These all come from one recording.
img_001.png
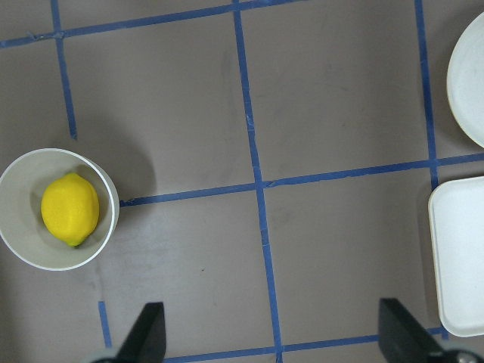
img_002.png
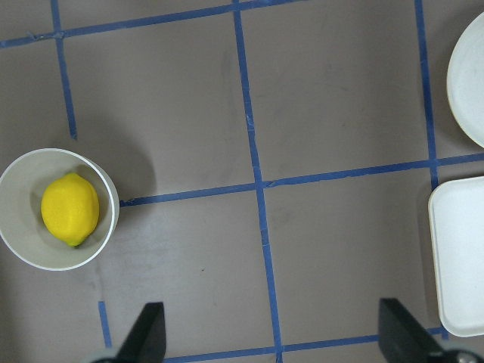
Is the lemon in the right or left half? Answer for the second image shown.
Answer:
Left
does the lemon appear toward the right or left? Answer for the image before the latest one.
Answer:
Left
